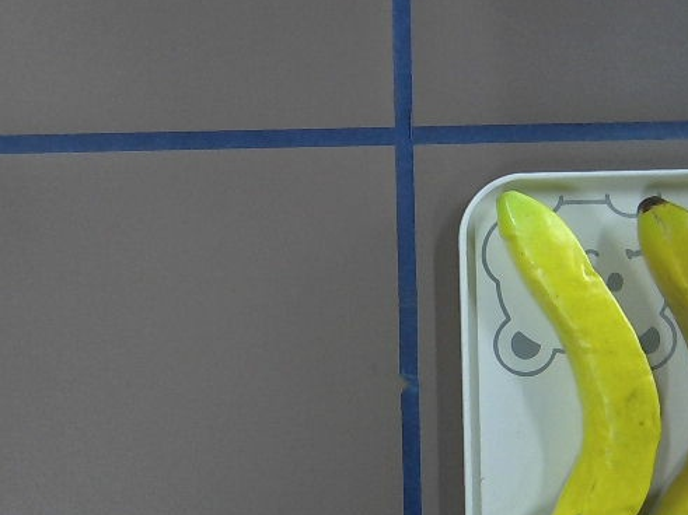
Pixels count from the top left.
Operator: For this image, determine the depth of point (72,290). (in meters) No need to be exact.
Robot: 0.35 m.
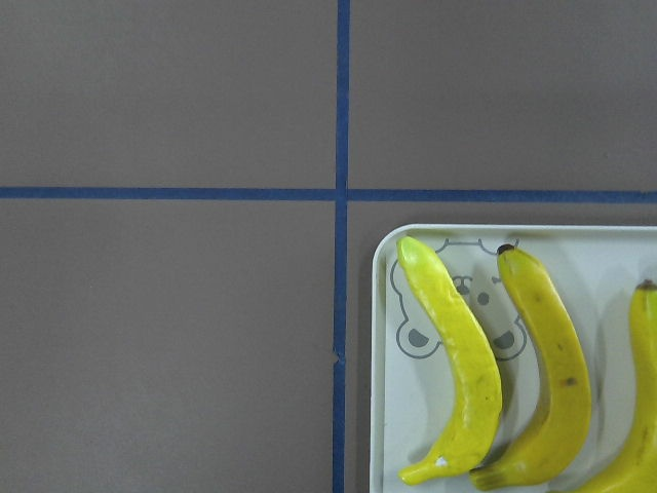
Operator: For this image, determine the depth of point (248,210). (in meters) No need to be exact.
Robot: 0.40 m.
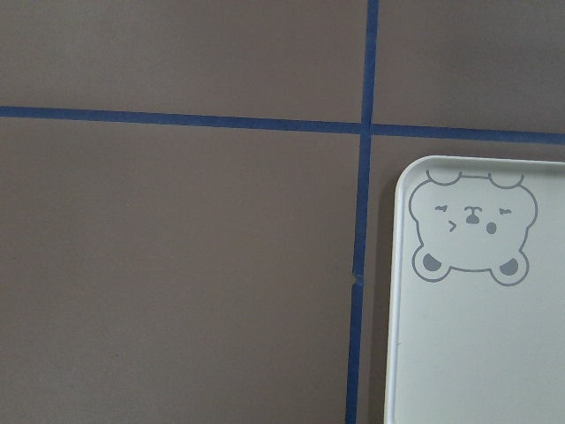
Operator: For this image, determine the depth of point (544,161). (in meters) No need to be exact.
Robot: 0.36 m.
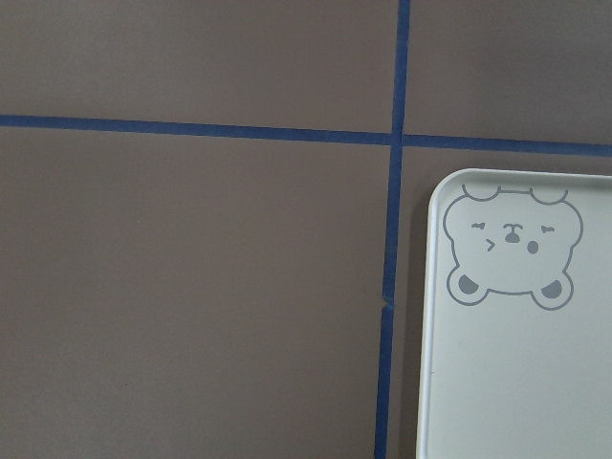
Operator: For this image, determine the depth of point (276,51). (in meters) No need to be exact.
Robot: 0.37 m.
